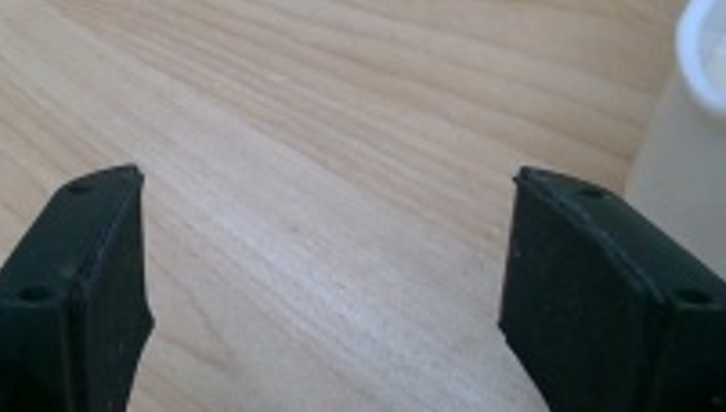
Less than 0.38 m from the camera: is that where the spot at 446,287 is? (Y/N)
Y
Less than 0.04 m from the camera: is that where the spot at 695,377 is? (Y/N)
N
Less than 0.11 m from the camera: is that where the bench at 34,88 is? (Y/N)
N
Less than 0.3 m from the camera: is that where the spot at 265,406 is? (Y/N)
Y
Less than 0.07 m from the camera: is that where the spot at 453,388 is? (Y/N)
N
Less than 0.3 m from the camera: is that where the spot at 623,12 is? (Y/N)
Y
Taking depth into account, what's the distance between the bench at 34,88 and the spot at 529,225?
around 0.135 m
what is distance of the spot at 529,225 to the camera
around 0.101 m
